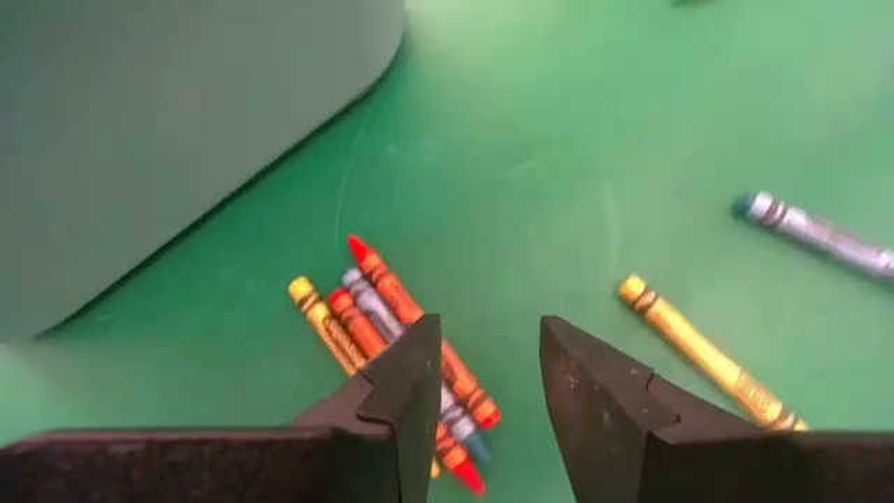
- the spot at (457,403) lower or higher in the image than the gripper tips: Lower
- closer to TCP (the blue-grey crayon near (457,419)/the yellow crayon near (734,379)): The blue-grey crayon
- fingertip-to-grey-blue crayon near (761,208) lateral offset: Right: 11 centimetres
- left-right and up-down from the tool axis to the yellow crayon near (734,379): Right: 9 centimetres; down: 4 centimetres
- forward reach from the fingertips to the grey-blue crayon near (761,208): 7 centimetres
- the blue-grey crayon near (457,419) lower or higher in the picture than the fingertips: Lower
